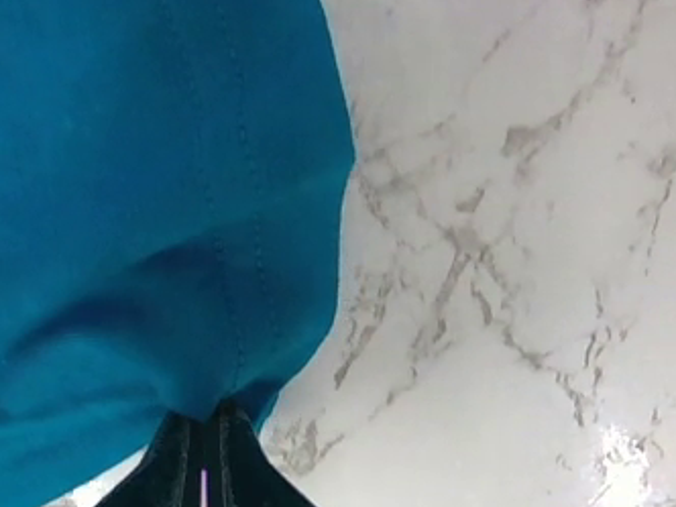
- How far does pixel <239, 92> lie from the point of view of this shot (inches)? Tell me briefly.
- From the lens, pixel <239, 92> is about 4.8 inches away.
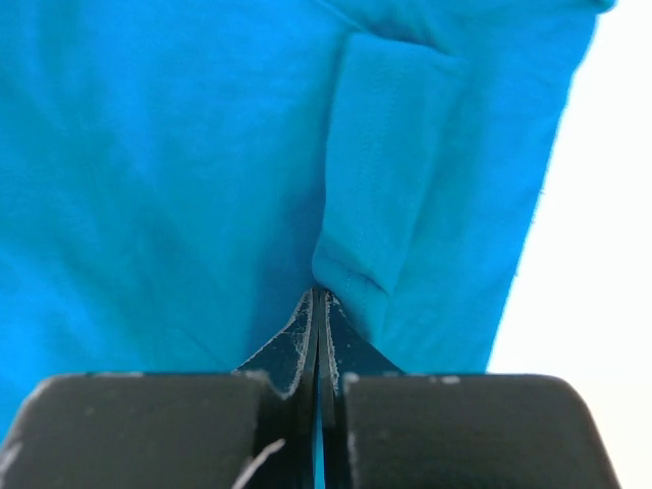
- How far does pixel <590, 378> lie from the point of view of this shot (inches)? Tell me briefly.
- From the lens, pixel <590, 378> is about 7.6 inches away.
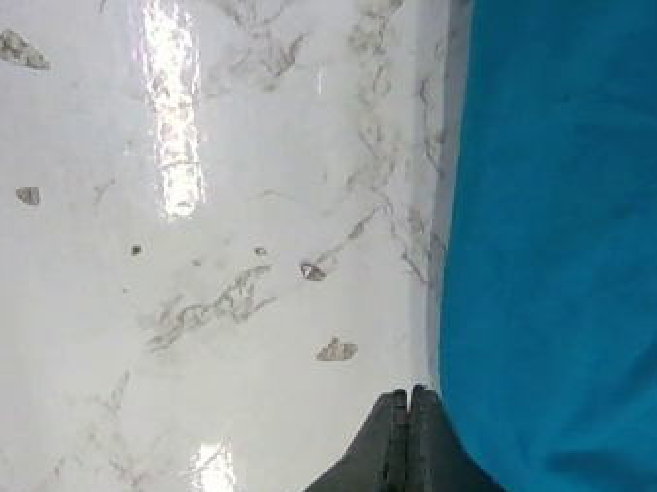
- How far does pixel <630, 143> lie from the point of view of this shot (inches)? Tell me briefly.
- From the lens, pixel <630, 143> is about 7.2 inches away.
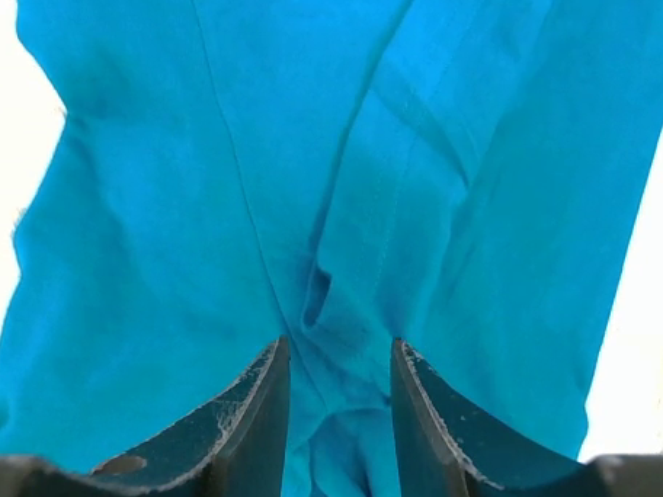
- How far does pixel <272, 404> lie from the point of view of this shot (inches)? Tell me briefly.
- From the lens, pixel <272, 404> is about 4.4 inches away.
